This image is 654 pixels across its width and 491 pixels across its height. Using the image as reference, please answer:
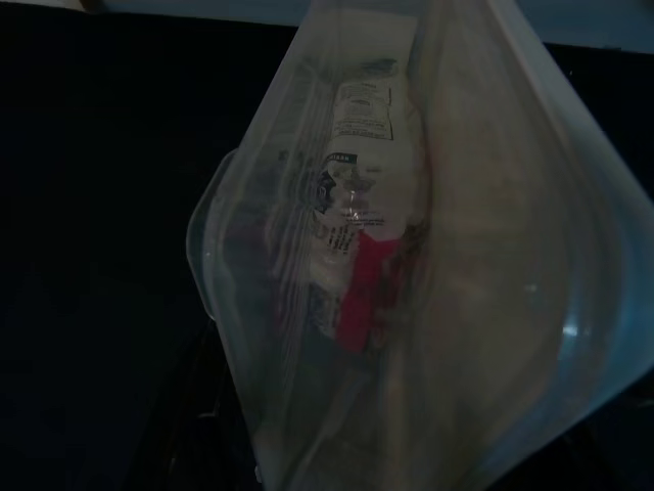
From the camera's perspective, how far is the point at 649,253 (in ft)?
0.317

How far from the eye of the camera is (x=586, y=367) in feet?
0.286

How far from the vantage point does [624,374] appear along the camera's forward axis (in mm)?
86

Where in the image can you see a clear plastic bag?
(410,257)

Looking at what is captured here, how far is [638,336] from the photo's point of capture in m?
0.087

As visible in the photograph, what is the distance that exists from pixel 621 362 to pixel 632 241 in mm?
30

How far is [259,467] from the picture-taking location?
0.076m

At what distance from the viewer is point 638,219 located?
104 millimetres

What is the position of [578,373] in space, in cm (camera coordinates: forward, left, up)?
(8.7, -5.4, -2.7)

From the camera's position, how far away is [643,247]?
97mm

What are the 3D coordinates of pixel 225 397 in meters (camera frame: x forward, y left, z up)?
(0.068, 0.017, -0.025)

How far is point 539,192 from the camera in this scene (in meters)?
0.123
